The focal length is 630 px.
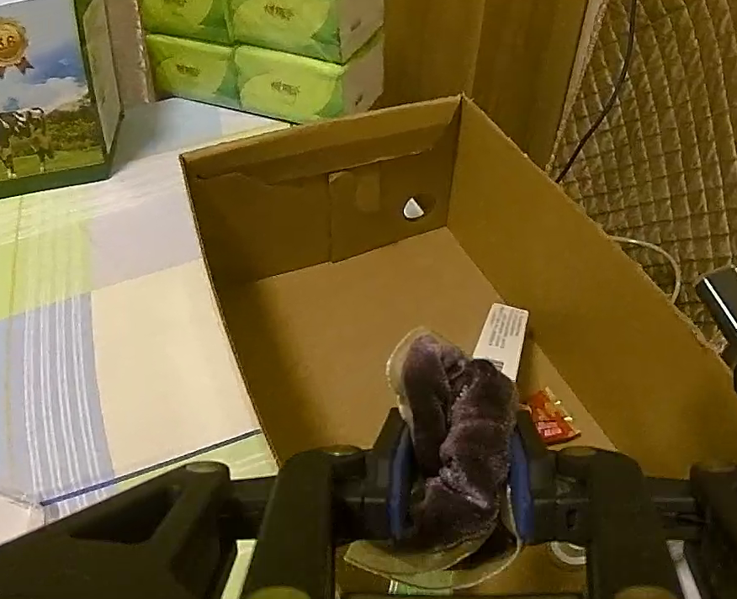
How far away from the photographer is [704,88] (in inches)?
26.36

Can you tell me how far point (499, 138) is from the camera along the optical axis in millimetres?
421

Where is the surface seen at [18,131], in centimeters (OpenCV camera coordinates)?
(-34.5, -15.4, 52.7)

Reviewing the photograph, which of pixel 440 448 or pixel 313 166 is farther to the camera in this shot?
pixel 313 166

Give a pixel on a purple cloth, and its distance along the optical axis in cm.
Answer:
(459,435), 13.7 cm

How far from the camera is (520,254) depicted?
1.466 ft

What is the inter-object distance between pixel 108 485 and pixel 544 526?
0.357m

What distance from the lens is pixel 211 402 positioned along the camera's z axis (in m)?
0.428

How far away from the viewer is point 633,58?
0.755 m

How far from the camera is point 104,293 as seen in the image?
493mm

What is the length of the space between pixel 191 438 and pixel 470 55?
679 mm

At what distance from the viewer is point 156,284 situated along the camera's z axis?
19.74 inches

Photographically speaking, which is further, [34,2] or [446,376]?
[34,2]

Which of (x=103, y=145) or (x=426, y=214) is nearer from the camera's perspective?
(x=426, y=214)

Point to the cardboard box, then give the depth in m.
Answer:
(564, 241), 0.386 m

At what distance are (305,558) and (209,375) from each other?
0.385 metres

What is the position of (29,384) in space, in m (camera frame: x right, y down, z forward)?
(-0.261, 0.066, 0.429)

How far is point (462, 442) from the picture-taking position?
0.136m

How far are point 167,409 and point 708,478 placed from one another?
0.391 meters
